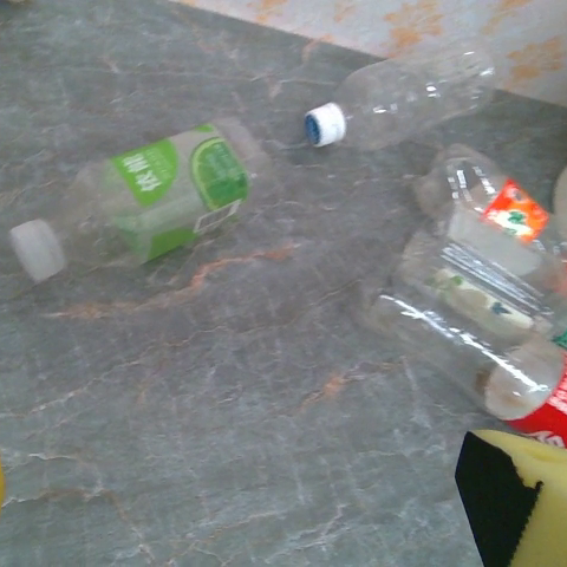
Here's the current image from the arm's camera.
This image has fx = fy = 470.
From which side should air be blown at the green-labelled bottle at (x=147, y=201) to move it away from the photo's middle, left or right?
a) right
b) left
a
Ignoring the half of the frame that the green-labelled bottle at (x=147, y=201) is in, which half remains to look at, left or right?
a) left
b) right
b
